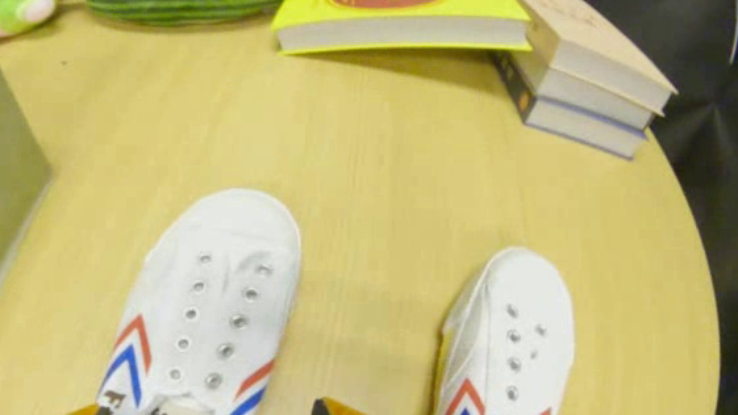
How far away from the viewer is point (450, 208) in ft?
1.114

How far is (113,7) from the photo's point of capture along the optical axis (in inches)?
16.46

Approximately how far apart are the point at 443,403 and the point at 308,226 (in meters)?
0.164

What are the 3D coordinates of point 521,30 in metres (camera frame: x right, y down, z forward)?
(0.177, -0.204, 0.381)

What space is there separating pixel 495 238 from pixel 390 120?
0.531ft

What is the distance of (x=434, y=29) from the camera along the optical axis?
0.405m

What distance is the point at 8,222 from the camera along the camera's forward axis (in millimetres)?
221

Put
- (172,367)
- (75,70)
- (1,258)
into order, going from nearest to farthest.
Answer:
1. (172,367)
2. (1,258)
3. (75,70)

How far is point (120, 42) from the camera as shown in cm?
44.3

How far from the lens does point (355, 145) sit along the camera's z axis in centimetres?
36.7

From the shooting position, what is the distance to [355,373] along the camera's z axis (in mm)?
229

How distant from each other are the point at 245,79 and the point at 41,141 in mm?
219

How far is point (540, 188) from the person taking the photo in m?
0.386

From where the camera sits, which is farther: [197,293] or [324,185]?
[324,185]

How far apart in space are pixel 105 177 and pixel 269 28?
1.086 feet

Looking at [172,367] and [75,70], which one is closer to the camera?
[172,367]

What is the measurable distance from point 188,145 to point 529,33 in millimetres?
373

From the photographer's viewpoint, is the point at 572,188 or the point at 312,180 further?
the point at 572,188

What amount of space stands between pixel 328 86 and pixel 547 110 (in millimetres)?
246

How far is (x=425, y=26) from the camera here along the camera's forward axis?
40.4cm

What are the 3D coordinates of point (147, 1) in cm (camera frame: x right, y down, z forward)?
(-23.7, -30.0, 41.0)

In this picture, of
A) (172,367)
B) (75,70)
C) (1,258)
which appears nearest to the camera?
(172,367)

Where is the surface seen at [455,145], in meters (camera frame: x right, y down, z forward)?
(0.086, -0.067, 0.397)
